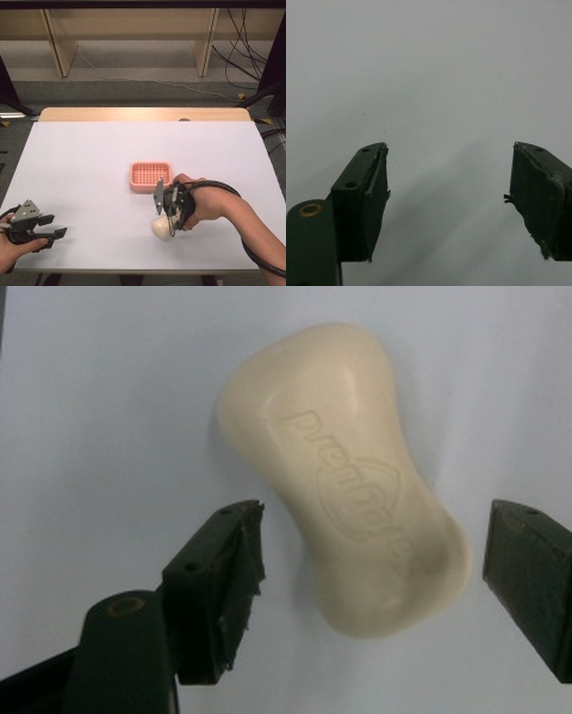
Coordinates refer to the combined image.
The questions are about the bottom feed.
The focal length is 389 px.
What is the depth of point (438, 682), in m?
0.155
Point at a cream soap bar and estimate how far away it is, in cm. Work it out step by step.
Pixel: (349, 468)
Opposite edges: (277, 344), (427, 615)
Size in the image = √((427 - 277)² + (615 - 344)²) = 310 px
Real size ≈ 9.3 cm
Depth = focal length × real size / size in the image = 389 × 9.3 / 310 = 11.7 cm
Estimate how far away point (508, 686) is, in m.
0.158
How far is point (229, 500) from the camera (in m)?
0.133
